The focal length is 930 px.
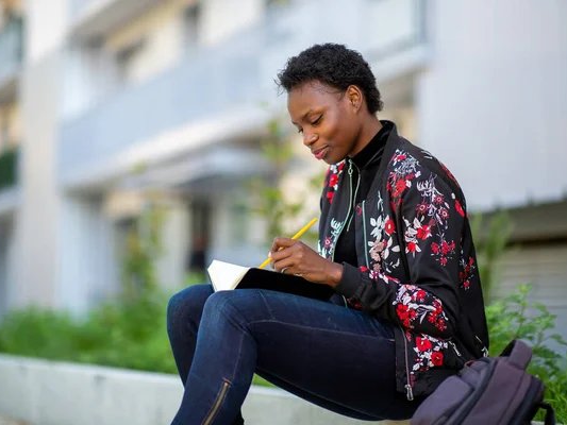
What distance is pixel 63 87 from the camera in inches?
680

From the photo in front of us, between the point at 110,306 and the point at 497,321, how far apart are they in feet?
20.4

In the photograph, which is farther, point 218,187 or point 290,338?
point 218,187

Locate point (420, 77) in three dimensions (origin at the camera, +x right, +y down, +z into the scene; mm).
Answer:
(1284, -1269, 8656)

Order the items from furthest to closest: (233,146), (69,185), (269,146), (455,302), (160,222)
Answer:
(69,185) → (233,146) → (160,222) → (269,146) → (455,302)

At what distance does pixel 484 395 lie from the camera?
222 centimetres

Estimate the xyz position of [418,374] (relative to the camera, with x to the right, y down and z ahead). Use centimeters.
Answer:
(36, 43, 246)

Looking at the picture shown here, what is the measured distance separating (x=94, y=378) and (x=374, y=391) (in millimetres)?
2715

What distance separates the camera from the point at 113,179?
1595 cm

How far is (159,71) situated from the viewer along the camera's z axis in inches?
565

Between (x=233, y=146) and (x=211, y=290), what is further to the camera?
(x=233, y=146)

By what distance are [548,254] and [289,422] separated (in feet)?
12.5

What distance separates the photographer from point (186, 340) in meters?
2.85

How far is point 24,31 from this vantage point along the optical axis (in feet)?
63.6

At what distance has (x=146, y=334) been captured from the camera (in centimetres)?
831

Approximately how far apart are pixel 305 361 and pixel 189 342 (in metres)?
0.49

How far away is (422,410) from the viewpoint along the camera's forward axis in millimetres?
2244

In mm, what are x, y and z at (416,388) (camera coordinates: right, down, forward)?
(354, 468, 2463)

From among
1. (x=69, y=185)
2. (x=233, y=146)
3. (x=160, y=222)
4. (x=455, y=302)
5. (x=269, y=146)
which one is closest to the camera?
(x=455, y=302)

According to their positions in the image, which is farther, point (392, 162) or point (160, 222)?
point (160, 222)

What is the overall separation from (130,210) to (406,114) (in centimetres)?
828

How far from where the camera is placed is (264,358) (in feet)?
8.25

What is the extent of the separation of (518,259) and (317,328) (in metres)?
4.99
